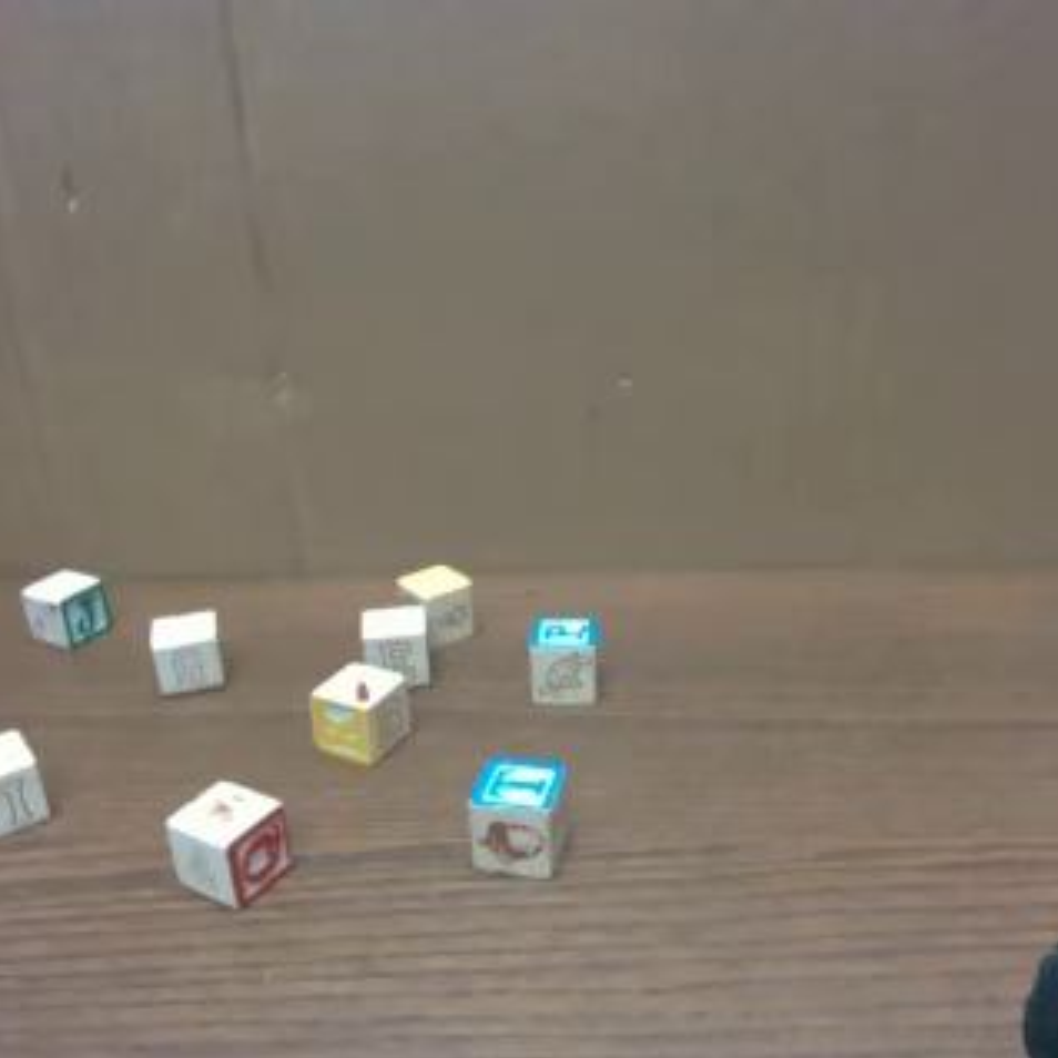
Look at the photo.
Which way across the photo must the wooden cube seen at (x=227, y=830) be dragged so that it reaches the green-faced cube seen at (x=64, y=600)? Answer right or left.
Left.
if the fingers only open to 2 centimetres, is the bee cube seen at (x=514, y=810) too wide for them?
Yes.
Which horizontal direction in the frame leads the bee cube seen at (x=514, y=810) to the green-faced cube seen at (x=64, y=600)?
Left.
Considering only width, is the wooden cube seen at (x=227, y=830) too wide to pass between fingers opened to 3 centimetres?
Yes.
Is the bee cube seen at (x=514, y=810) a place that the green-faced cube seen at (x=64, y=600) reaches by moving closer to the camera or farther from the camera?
Closer.
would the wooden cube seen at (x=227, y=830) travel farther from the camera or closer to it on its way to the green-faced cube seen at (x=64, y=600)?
Farther.
